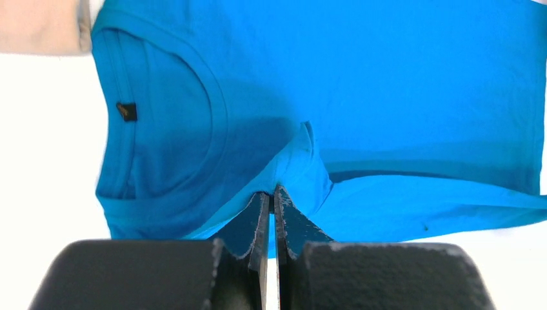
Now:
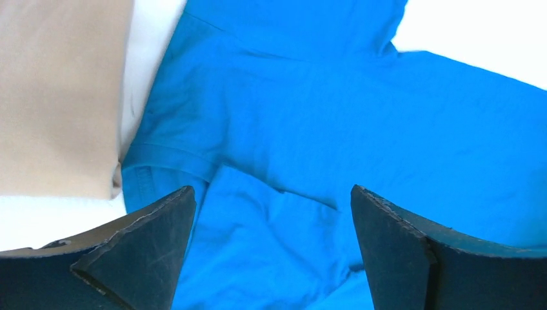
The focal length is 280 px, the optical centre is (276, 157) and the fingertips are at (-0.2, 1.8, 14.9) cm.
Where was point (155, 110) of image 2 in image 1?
out of view
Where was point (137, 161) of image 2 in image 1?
[105, 22]
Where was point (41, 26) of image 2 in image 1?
out of view
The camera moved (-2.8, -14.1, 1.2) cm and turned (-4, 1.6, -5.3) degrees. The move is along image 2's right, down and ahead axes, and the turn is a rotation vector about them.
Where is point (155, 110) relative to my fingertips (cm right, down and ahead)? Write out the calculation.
Match in image 1: out of view, so can't triangulate
Estimated depth ≈ 22.7 cm
Right of the camera = (x − centre x) × depth / focal length = (155 − 276) × 22.7 / 280 = -9.8 cm
Down from the camera = (y − centre y) × depth / focal length = (110 − 157) × 22.7 / 280 = -3.8 cm
From the fingertips = (right, down, depth) − fingertips = (-9.8, -3.8, 22.7) − (-0.2, 1.8, 14.9) = (-9.6, -5.6, 7.8) cm
Would closing now pinch that exact spot? no
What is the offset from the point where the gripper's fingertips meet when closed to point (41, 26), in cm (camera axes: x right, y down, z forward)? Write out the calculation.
Match in image 1: out of view, so can't triangulate
Estimated depth ≈ 17.0 cm
Right of the camera = (x − centre x) × depth / focal length = (41 − 276) × 17.0 / 280 = -14.3 cm
Down from the camera = (y − centre y) × depth / focal length = (26 − 157) × 17.0 / 280 = -8.0 cm
From the fingertips = (right, down, depth) − fingertips = (-14.3, -8.0, 17.0) − (-0.2, 1.8, 14.9) = (-14.1, -9.8, 2.1) cm
Would closing now pinch that exact spot? no
